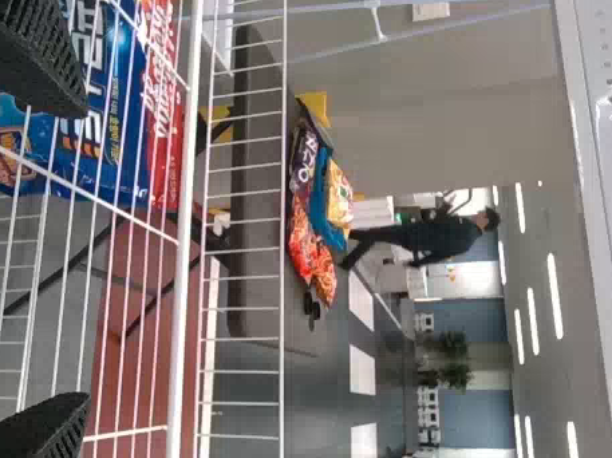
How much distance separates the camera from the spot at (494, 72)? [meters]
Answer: 1.659m
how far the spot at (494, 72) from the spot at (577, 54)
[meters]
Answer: 1.308m
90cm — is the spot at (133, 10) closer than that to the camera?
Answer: yes
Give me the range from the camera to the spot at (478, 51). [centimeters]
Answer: 169.4cm
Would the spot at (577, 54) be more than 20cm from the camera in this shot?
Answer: yes
